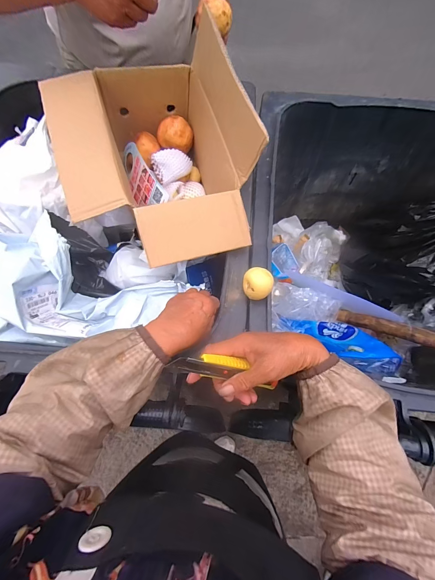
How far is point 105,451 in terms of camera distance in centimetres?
112.0

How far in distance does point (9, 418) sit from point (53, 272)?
8.98 inches

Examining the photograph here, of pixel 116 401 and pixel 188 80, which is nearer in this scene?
pixel 116 401

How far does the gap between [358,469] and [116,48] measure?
0.888 meters

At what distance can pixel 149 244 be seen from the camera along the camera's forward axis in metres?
0.407

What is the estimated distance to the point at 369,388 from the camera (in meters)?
0.273

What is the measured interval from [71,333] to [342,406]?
379 mm

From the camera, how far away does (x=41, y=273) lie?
0.418 m

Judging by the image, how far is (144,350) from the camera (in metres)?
0.304

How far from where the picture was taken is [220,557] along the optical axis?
21.8 cm

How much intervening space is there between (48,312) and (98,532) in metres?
0.332

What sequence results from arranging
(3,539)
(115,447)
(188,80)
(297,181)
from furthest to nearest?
(115,447)
(297,181)
(188,80)
(3,539)

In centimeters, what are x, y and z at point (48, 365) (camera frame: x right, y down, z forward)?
(-19.9, 8.9, 31.3)

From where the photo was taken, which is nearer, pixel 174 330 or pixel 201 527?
pixel 201 527

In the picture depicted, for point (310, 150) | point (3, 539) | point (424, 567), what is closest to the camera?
point (3, 539)

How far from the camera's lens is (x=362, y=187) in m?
0.749

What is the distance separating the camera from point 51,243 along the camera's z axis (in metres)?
0.428

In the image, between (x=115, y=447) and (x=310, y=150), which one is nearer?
(x=310, y=150)

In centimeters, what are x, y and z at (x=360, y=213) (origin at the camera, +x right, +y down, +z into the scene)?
(44.5, -23.8, 83.6)

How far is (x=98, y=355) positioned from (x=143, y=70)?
0.532m

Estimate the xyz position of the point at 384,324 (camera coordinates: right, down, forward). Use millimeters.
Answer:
(392, 82, 626)

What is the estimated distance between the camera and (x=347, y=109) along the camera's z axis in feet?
1.878

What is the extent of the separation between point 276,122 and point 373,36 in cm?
234.3
